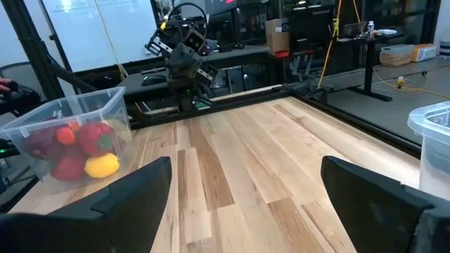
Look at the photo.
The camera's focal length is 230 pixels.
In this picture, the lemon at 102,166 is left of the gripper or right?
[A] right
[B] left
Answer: B
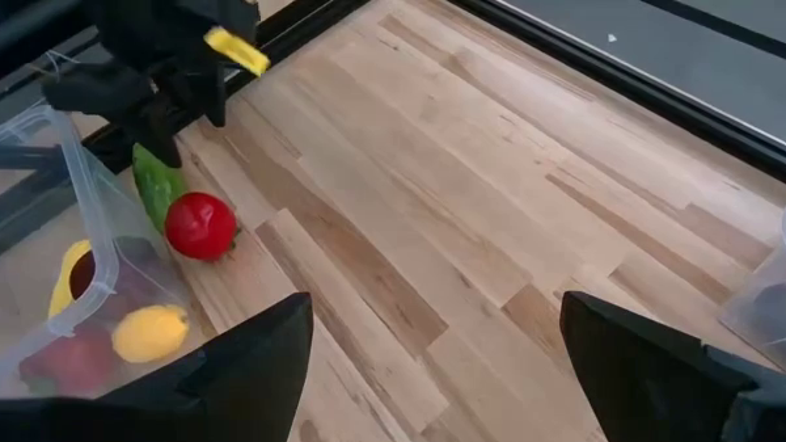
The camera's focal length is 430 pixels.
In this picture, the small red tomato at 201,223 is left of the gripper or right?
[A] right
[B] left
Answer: B
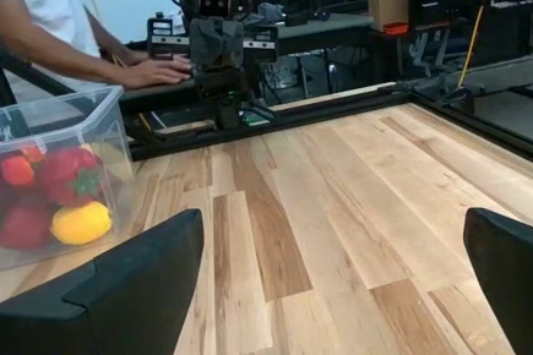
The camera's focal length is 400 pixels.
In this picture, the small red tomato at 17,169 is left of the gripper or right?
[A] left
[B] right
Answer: A
